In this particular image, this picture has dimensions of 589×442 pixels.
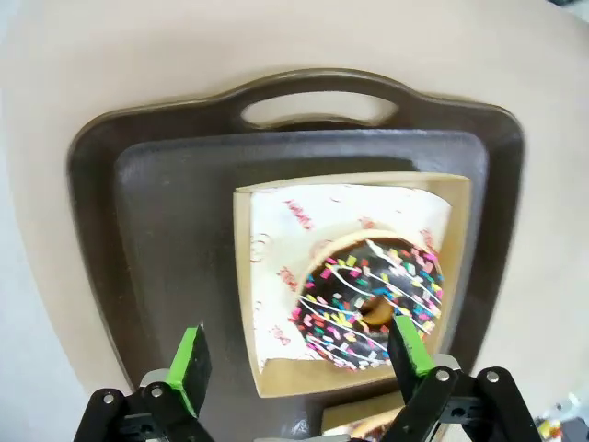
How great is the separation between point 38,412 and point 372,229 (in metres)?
0.378

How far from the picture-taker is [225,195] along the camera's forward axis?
19.4 centimetres

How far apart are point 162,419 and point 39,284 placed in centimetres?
19.6

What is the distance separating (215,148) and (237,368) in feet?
0.538

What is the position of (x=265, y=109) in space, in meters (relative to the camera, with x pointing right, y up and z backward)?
(-0.016, 0.064, -0.177)

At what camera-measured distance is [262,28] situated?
0.166m

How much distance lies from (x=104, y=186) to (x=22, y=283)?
0.120 m

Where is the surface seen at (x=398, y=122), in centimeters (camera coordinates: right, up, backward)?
(6.3, 6.2, -18.8)

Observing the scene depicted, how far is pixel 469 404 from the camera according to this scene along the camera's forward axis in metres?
0.083

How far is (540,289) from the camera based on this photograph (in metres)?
0.272

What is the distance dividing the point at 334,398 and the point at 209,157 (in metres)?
0.224

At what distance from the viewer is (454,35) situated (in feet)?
0.586

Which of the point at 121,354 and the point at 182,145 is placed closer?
the point at 182,145

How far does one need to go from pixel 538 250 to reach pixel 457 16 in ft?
0.713

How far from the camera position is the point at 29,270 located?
192mm

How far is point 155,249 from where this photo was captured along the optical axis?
198 mm

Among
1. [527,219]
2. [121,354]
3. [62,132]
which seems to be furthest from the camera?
[527,219]

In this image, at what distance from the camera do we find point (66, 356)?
0.219 meters

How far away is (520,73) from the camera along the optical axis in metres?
0.192

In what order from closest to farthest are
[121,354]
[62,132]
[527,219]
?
[62,132] → [121,354] → [527,219]

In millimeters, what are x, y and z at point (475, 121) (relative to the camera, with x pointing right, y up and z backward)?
(117, 67, -187)

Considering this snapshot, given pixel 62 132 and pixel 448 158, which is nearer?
pixel 62 132

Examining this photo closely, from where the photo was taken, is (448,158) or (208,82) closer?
(208,82)
